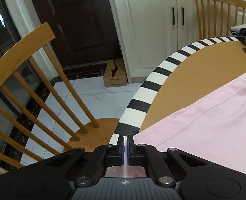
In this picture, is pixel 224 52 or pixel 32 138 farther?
pixel 32 138

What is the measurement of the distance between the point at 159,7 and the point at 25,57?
85.9cm

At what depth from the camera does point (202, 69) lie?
0.259 metres

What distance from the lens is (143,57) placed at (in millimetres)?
1124

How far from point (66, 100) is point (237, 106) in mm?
1516

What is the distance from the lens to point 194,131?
0.169 meters

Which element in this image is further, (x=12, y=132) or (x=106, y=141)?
(x=12, y=132)

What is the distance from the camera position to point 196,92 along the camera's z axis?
222 millimetres

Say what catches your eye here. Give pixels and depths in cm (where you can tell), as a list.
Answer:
- round counter (196,72): 25.6 cm
- pink garment (218,125): 16.7 cm
- wooden chair (29,86)

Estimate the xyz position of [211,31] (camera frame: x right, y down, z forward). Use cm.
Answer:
(60.7, -48.2, 75.5)

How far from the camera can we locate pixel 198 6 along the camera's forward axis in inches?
24.63

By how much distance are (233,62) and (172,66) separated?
0.560 ft

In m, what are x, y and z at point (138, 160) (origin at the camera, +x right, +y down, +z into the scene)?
(0.011, 0.045, 0.099)

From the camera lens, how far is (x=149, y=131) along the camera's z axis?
17.6cm

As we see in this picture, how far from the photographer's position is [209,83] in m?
0.230

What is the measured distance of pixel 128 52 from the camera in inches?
43.55

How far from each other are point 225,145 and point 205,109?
6.4cm
